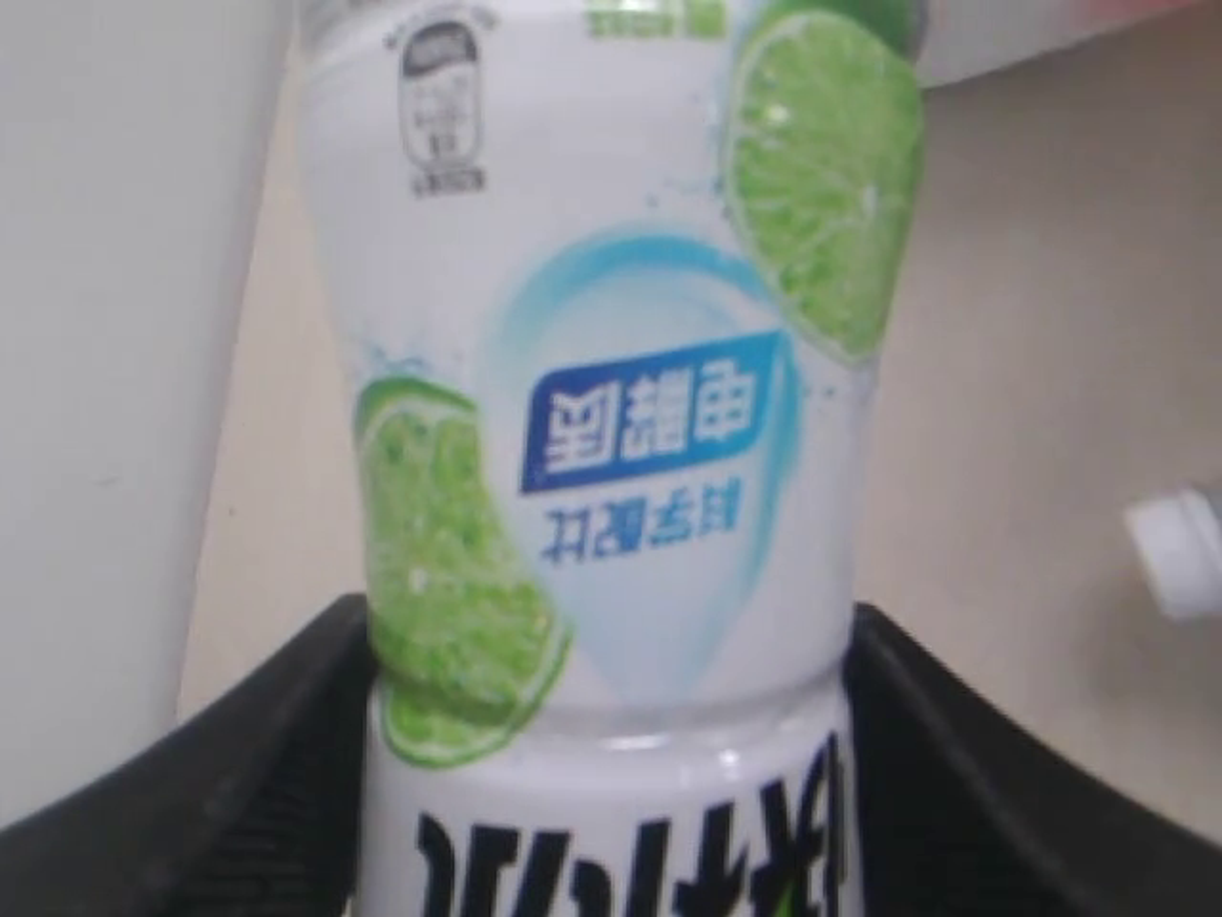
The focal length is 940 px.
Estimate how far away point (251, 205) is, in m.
0.392
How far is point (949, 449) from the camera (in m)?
0.284
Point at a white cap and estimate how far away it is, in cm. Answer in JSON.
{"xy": [1175, 551], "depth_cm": 22.7}
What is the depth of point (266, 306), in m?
0.387
